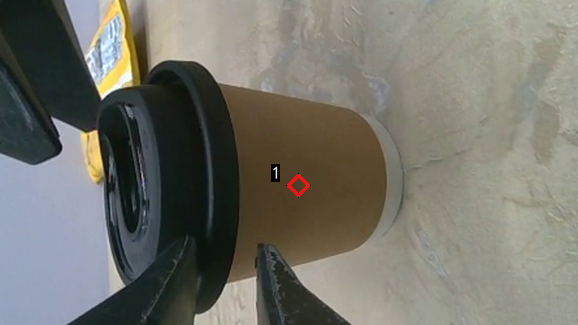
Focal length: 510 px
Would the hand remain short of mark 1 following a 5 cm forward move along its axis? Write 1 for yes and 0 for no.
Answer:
0
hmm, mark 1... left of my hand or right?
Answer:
Right.
